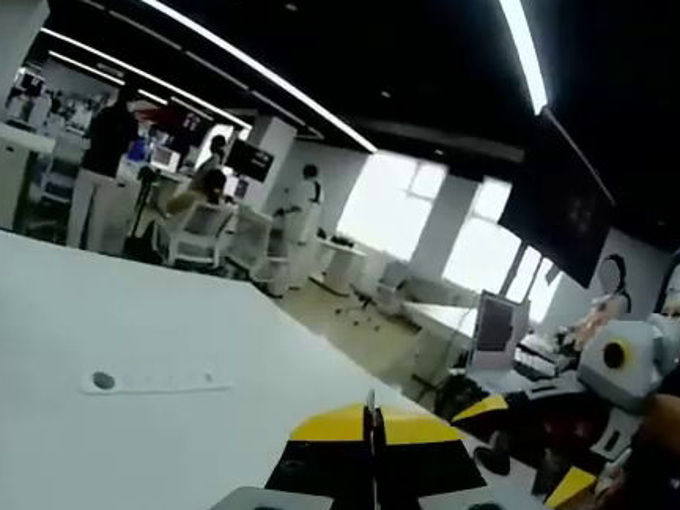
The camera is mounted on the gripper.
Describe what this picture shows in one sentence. A tilted view of a busy office, with a yellow and black gripper over a white table, people near desks in the background, and bright windows along the wall.
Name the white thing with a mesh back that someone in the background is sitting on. An office chair.
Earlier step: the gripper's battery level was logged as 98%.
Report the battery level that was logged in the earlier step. The logged battery level was 98%.
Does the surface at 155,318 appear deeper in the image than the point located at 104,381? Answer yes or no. Yes.
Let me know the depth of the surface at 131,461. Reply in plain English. The surface at 131,461 sits about 0.30 m away.
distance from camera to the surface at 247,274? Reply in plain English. Somewhere near 3.18 m.
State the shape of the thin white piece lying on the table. It is a long, narrow strip.
